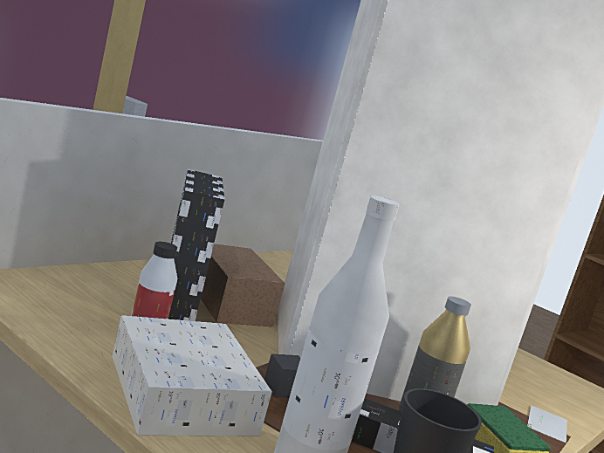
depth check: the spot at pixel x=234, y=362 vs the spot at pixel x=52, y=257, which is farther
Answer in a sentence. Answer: The spot at pixel x=52, y=257 is further away.
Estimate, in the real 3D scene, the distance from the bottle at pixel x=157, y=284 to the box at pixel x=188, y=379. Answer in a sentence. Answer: They're about 18.8 centimeters apart.
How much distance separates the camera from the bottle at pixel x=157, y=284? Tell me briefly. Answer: Approximately 91.0 centimeters.
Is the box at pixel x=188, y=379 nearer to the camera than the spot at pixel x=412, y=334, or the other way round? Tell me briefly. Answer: Going with the box at pixel x=188, y=379.
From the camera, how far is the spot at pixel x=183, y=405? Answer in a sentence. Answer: Its depth is about 74.6 centimeters.
